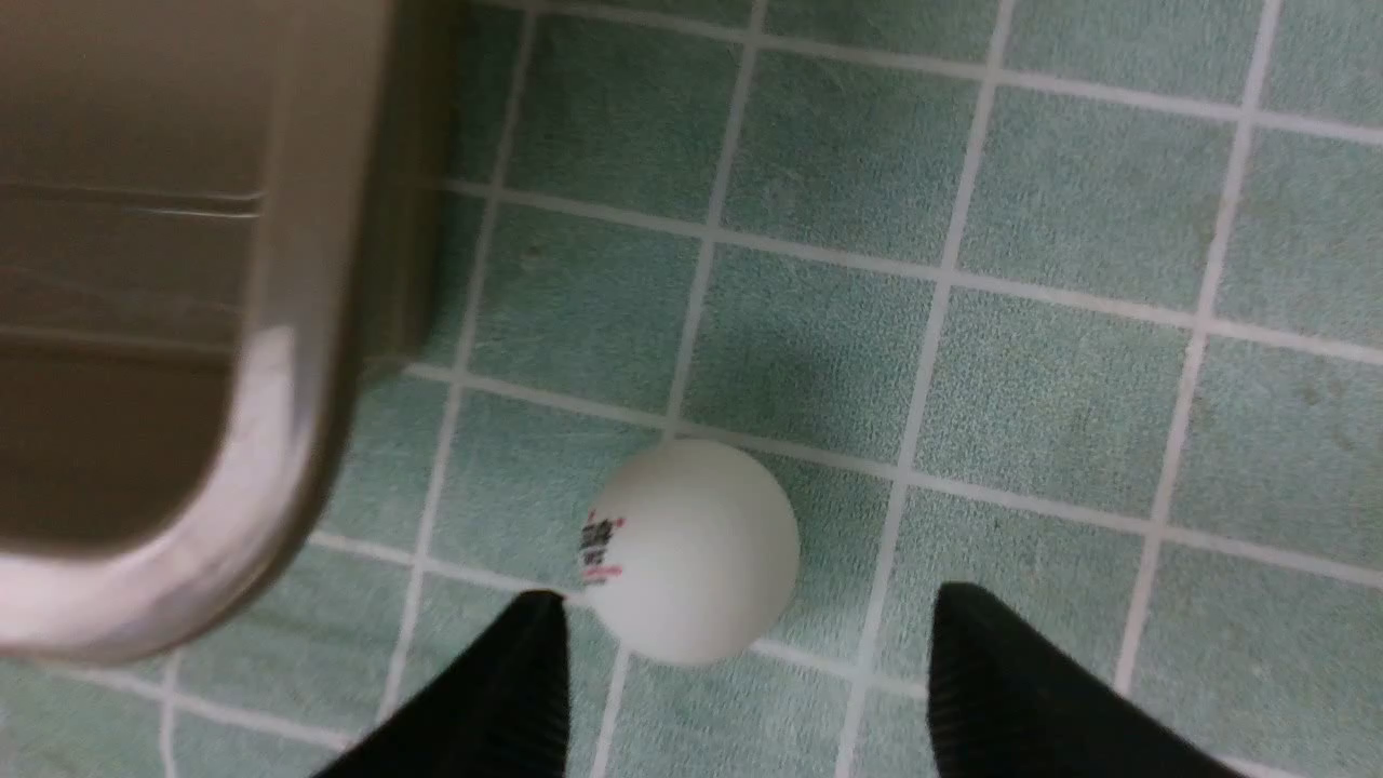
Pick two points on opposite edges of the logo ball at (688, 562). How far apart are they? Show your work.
Real span: about 4.0 cm
Opposite edges: (673, 664), (706, 440)
Span in the image = sqrt((706 - 673)^2 + (664 - 440)^2) = 226 px
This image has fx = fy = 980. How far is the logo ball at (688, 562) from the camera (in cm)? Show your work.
Depth = focal length * real span / span in the image = 980 * 4.0 / 226 = 17.3 cm
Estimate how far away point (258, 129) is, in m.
0.228
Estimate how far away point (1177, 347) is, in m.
0.194
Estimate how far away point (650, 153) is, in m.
0.211
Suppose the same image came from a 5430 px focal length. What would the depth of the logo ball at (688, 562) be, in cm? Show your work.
Depth = focal length * real span / span in the image = 5430 * 4.0 / 226 = 96.1 cm
